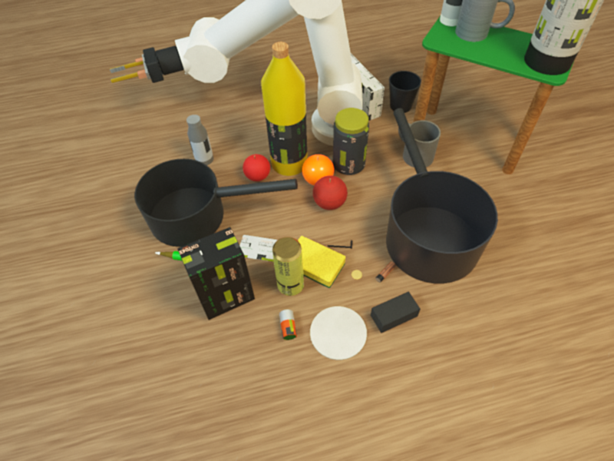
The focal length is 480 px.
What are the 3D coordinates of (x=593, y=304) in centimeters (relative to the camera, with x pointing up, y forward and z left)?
(-14.1, 91.0, -54.7)

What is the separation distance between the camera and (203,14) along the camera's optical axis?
1.539 m

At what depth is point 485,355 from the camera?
85.8cm

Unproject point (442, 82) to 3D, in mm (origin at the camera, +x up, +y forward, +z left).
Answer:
(358, 1155, -328)

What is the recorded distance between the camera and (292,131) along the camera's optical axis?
1014 mm

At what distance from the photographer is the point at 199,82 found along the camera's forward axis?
1.336 meters

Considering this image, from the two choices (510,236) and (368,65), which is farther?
(368,65)

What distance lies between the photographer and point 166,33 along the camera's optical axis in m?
1.483

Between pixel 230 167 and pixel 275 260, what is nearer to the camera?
pixel 275 260

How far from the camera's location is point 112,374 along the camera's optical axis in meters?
0.855

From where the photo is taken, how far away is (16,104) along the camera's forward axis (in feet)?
4.273

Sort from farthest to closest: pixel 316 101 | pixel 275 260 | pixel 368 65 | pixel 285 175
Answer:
1. pixel 368 65
2. pixel 316 101
3. pixel 285 175
4. pixel 275 260

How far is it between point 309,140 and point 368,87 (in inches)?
7.56

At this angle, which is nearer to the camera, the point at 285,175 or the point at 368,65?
the point at 285,175

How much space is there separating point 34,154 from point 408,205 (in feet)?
3.024

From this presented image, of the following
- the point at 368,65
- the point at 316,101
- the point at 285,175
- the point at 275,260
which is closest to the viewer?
the point at 275,260

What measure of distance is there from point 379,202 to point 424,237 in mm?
131

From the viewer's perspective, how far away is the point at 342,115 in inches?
40.41

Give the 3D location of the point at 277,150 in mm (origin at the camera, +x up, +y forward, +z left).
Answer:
(177, 1064, 66)

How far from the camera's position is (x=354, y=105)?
1.081 m

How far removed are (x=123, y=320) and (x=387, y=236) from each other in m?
0.546

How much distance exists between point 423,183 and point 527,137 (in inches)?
9.84

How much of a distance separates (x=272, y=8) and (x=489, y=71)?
0.693 meters
